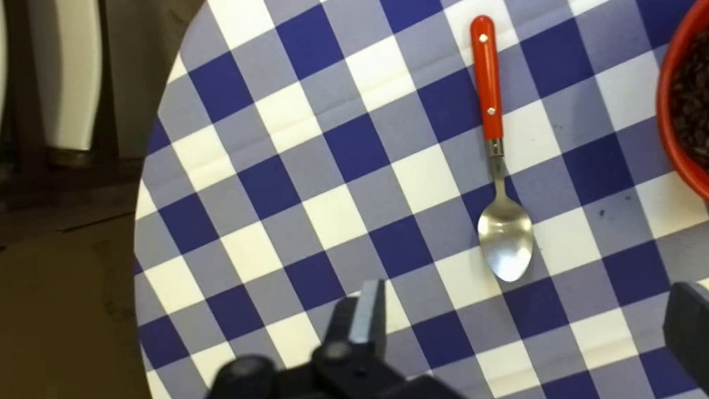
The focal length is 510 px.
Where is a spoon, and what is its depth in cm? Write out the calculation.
Pixel: (502, 225)
Endpoints: (489, 17), (508, 281)
Apparent size = sqrt((508 - 489)^2 + (281 - 17)^2) = 265 px
True size: about 19.5 cm
Depth = focal length * true size / apparent size = 510 * 19.5 / 265 = 37.5 cm
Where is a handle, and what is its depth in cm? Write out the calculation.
Pixel: (481, 27)
Endpoints: (481, 15), (493, 139)
Apparent size = sqrt((493 - 481)^2 + (139 - 15)^2) = 125 px
True size: about 8.6 cm
Depth = focal length * true size / apparent size = 510 * 8.6 / 125 = 35.1 cm
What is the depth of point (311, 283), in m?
0.439
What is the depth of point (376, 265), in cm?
42.6
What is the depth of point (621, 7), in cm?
35.5
